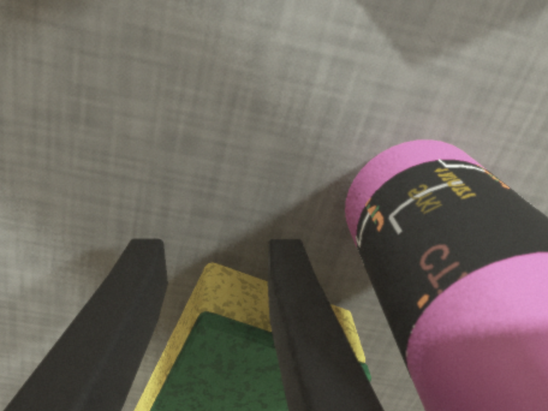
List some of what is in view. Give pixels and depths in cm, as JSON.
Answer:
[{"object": "sponge", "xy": [219, 389], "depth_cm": 12.8}, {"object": "bottle", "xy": [496, 316], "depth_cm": 6.9}]

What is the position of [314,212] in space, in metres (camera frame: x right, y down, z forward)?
(0.013, 0.002, 0.135)

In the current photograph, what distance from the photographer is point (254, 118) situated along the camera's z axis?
11.9cm

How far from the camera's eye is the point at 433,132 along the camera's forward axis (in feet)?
0.409

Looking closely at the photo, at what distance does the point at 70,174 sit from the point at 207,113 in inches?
1.82

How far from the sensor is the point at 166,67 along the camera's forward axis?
0.363 feet

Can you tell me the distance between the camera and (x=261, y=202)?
0.434ft

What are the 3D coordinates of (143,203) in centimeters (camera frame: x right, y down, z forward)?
(-4.1, -0.1, 13.0)

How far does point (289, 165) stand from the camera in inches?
4.99

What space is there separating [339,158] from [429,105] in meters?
0.029

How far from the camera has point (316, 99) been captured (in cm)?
11.8

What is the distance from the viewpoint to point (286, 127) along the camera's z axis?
4.76 inches

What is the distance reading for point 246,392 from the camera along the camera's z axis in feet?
0.424
